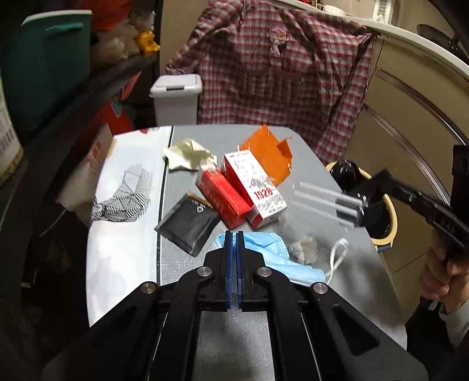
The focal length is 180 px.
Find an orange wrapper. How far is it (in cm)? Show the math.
Position in the image: (272, 154)
Edges: (252, 134), (290, 172)
Apparent span = √((290 - 252)² + (172 - 134)²) = 54 px
Actual span ≈ 11.4 cm
Depth = focal length × actual span / apparent span = 180 × 11.4 / 54 = 38.0 cm
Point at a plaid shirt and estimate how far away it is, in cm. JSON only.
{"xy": [267, 64], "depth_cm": 68.3}
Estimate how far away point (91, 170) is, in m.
0.272
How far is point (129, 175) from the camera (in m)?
0.287
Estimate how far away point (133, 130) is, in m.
0.593
